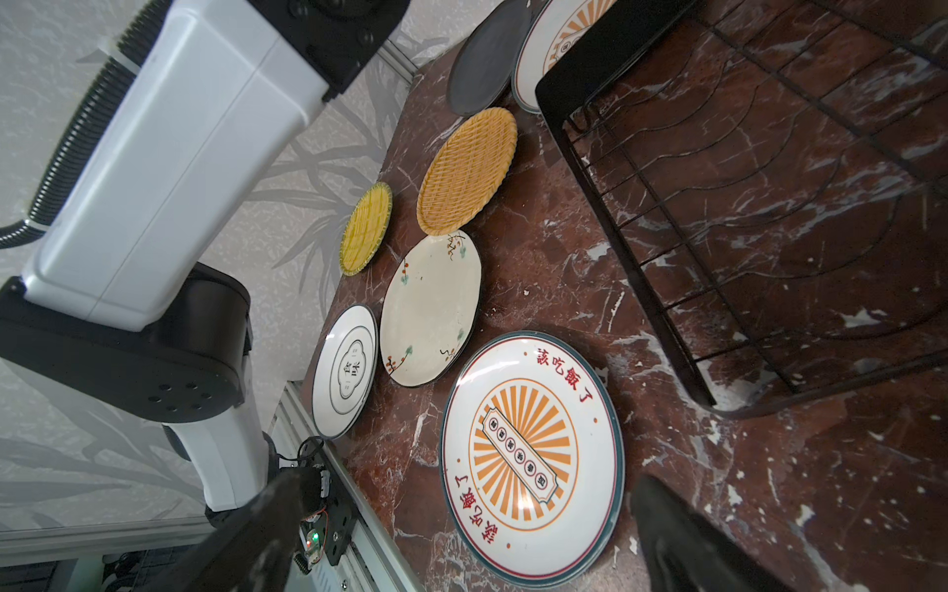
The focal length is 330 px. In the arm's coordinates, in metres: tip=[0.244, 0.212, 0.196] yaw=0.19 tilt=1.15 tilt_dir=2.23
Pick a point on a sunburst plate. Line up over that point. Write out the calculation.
Sunburst plate: pixel (529, 450)
Going straight down, the gripper lands at: (667, 485)
Offset right in the image ~ -0.099 m
Offset up in the image ~ 0.025 m
Image right, in the arm's axes = (cos(yaw), sin(yaw)) = (cos(0.19), sin(0.19)) = (0.982, 0.189)
Image up, in the arm's axes = (-sin(yaw), cos(yaw)) = (-0.189, 0.982)
Move = offset right * image right + offset up * image up = -0.099 * (0.982, 0.189) + 0.025 * (-0.189, 0.982) = (-0.102, 0.006) m
Goal = tip + move = (0.244, 0.212) + (-0.102, 0.006) = (0.142, 0.218) m
Length of the move = sqrt((-0.102)**2 + 0.006**2) = 0.102 m
Lined up to begin with (within 0.02 m)? 0.102 >= 0.02, so no
